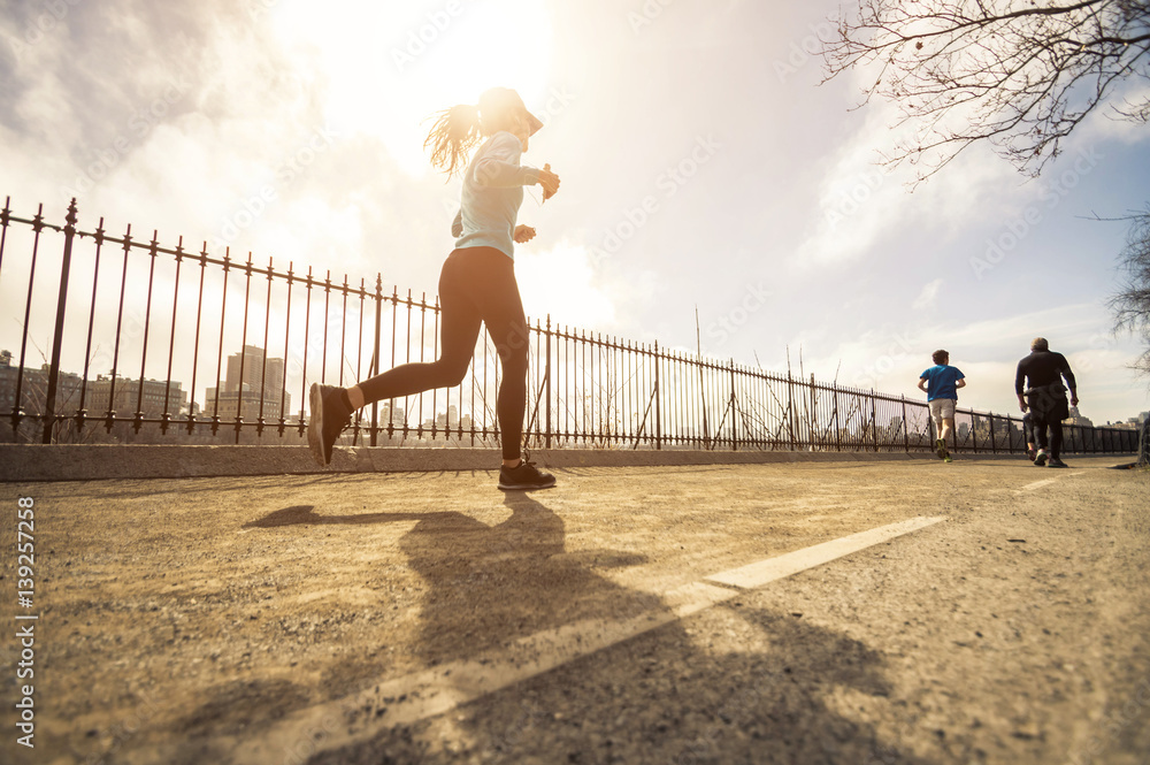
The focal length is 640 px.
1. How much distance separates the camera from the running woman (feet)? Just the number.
9.9
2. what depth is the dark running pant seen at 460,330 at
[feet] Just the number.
10.0
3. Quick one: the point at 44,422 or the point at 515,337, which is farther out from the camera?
point at 44,422
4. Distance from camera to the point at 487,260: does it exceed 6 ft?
Yes.
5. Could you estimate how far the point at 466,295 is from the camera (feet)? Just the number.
9.9
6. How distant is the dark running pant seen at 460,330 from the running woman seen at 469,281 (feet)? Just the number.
0.8
